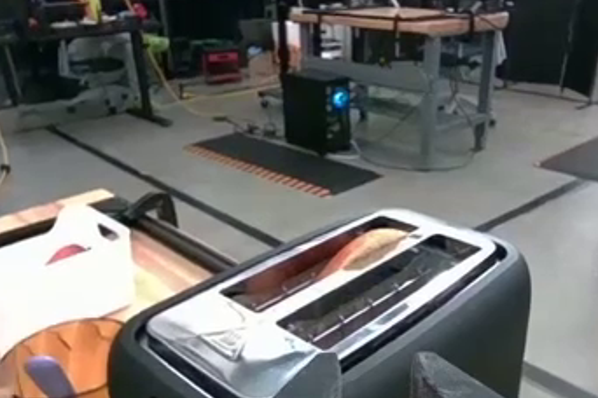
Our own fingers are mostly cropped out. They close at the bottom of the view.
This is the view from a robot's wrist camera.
From the fingertips, the distance to the bagel at column 371, row 248 comes to 245 mm.
